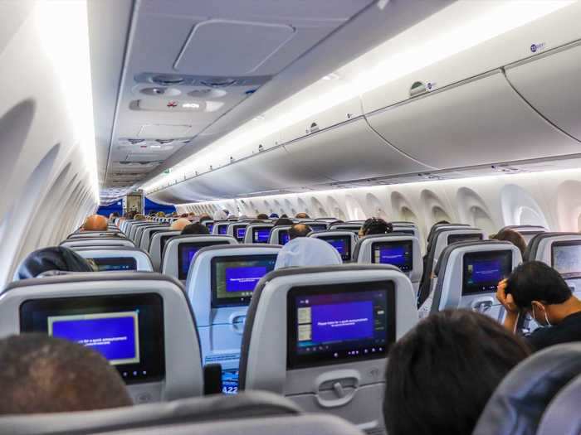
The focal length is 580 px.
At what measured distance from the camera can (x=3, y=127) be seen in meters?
4.70

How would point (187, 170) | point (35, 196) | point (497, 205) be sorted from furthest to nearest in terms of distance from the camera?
point (187, 170)
point (497, 205)
point (35, 196)

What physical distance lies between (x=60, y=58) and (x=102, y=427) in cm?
481

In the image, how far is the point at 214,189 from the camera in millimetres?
22906

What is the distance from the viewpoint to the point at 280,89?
6.82m

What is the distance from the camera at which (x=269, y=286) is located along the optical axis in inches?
89.4

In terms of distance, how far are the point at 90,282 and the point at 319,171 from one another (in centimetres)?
1034

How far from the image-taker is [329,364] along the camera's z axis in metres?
2.46

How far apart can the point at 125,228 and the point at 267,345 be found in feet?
43.5

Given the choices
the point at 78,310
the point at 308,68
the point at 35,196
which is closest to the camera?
the point at 78,310

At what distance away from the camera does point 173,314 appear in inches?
86.0

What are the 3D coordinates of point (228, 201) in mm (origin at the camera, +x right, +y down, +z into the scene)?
(-3053, -779, 28594)

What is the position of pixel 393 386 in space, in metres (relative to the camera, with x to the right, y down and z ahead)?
(0.21, 0.34, 1.18)

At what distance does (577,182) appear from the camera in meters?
8.18

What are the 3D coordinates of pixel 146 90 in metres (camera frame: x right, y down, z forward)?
(-1.71, -1.51, 6.88)

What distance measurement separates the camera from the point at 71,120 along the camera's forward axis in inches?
291

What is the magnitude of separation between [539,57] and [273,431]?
4.60 metres

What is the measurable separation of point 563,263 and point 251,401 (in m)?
4.52

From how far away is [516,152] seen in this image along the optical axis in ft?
22.5

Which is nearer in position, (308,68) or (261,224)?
(308,68)

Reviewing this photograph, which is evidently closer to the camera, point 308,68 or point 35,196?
point 308,68

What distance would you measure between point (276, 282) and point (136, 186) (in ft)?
97.7

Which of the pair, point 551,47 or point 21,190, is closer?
point 551,47
